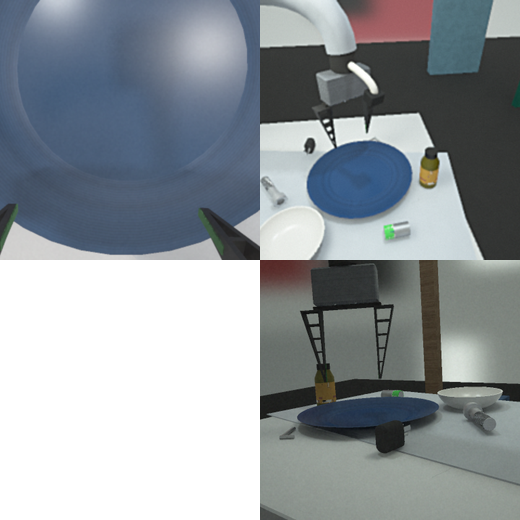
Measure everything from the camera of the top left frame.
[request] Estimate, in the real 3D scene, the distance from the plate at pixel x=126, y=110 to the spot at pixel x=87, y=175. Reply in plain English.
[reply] distance from the plate at pixel x=126, y=110 to the spot at pixel x=87, y=175 is roughly 5.7 cm
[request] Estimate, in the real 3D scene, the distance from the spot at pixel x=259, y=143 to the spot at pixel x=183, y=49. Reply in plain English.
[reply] distance from the spot at pixel x=259, y=143 to the spot at pixel x=183, y=49 is roughly 8.6 cm
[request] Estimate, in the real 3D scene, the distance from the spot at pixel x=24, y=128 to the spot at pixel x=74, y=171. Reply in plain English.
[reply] distance from the spot at pixel x=24, y=128 to the spot at pixel x=74, y=171 is roughly 4.9 cm
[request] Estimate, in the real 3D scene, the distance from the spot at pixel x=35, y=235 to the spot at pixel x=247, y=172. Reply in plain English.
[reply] distance from the spot at pixel x=35, y=235 to the spot at pixel x=247, y=172 is roughly 17.1 cm
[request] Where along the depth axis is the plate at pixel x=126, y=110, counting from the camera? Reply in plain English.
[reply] The scene depth at the plate at pixel x=126, y=110 is 22.6 cm.
